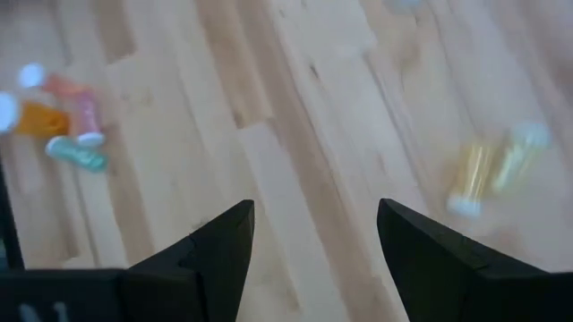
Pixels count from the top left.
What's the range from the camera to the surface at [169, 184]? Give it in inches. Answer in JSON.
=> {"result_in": 13.1}
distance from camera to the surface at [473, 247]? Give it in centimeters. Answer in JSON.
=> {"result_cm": 6.6}
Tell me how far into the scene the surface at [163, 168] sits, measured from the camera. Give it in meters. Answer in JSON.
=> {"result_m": 0.335}
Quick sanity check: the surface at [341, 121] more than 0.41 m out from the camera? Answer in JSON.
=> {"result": false}
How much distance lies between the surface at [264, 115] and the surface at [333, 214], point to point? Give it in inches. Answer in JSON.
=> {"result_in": 5.1}
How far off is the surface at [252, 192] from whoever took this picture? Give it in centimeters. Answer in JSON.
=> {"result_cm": 31.4}
